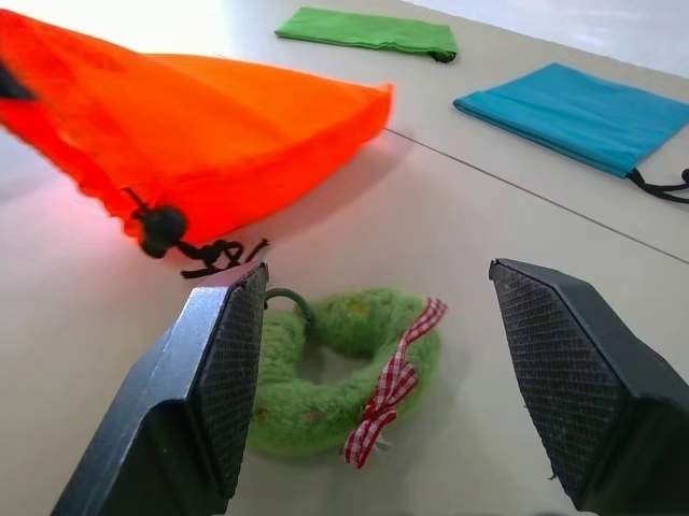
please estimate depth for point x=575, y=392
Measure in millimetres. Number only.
68
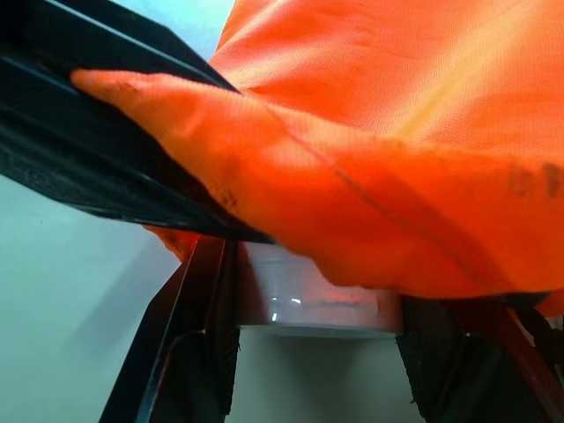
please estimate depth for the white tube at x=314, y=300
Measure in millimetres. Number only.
70
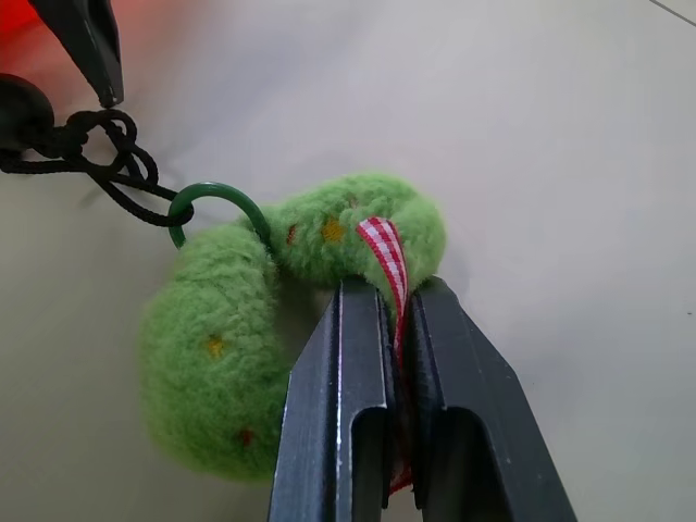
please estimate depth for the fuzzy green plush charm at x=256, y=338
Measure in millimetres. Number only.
80
